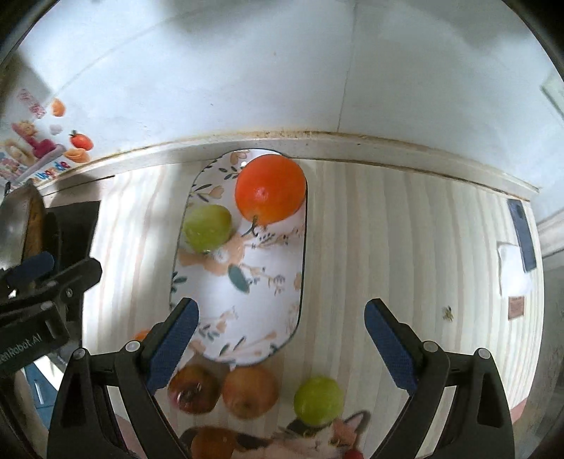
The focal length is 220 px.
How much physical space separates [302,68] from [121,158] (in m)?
0.339

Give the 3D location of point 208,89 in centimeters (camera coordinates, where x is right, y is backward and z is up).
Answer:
(-8.4, -19.9, 17.5)

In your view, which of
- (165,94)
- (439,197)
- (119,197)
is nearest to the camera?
(165,94)

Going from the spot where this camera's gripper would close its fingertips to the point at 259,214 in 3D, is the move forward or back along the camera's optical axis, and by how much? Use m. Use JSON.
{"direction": "forward", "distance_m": 0.095}

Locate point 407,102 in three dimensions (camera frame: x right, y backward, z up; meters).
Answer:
(0.149, -0.185, 0.162)

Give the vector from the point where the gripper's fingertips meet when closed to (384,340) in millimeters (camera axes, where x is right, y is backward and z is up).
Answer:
(46, 47, -9)

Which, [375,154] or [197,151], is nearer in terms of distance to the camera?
[375,154]

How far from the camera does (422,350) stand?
6.3 cm

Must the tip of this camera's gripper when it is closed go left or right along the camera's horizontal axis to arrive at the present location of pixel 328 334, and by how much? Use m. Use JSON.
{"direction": "right", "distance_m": 0.056}

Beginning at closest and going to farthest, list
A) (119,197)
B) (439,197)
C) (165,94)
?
(165,94) → (439,197) → (119,197)

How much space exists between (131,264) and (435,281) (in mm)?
449

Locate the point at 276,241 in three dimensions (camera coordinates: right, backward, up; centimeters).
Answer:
(-0.5, -26.5, -0.2)

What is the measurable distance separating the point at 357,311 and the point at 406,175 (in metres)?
0.218

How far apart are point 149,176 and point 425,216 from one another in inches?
17.83

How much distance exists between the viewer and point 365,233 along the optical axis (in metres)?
0.268

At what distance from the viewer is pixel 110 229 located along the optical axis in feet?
0.996

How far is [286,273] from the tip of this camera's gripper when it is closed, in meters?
0.119

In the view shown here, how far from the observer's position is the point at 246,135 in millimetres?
276

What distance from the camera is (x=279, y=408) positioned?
0.213 m

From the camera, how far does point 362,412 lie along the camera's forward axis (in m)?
0.201

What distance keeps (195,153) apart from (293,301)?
0.259 metres

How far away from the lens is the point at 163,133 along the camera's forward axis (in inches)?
10.58

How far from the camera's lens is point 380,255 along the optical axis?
0.258 meters

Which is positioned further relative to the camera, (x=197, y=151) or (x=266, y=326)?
(x=197, y=151)

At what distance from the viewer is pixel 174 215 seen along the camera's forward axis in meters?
0.297

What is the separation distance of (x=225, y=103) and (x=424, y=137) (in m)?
0.273
